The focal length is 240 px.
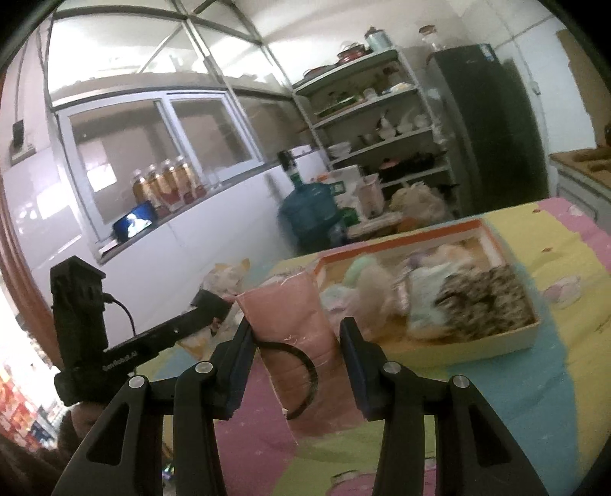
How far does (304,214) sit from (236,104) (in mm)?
815

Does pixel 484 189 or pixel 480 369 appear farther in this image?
pixel 484 189

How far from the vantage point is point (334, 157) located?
1879 millimetres

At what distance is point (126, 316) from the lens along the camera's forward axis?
0.468 meters

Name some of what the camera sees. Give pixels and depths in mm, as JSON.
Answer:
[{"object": "shallow orange-rimmed cardboard tray", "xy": [477, 345], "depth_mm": 146}]

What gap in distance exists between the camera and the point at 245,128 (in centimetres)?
119.9

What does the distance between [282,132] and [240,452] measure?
192.9 centimetres

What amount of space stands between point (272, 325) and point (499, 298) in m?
0.191

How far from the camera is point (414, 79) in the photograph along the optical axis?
122.7cm

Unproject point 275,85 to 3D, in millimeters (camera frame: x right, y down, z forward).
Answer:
(-244, -1660, 1761)

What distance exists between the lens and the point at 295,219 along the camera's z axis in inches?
44.89

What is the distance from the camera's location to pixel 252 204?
1.004 m

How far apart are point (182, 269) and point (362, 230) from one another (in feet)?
2.524

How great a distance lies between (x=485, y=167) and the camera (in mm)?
1233

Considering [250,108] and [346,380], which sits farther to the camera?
[250,108]

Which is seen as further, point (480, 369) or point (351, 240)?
point (351, 240)

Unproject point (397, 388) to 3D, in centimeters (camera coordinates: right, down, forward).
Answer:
(3.0, 4.0, 6.1)

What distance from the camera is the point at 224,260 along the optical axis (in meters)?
0.807
